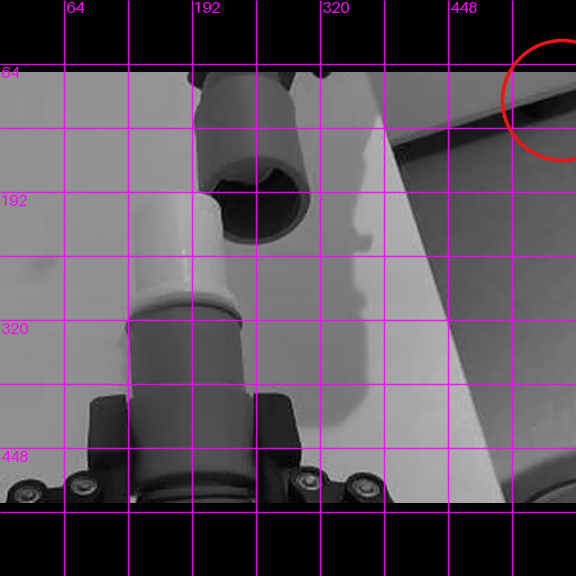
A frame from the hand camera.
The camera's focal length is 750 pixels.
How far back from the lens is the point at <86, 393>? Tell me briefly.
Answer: It's 370 mm away.
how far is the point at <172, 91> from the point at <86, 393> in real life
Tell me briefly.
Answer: That's roughly 232 mm.
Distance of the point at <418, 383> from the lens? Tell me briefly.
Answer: It's 343 mm away.
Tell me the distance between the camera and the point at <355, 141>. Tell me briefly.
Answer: Depth: 438 mm.
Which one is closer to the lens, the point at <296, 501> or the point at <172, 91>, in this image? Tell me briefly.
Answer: Pretty sure it's the point at <296, 501>.
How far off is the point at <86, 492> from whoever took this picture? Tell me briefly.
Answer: The depth is 148 mm.
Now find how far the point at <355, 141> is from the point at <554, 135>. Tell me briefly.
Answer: Roughly 807 mm.
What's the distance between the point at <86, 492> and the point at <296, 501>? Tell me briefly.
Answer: roughly 43 mm
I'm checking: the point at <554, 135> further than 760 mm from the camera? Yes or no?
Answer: yes
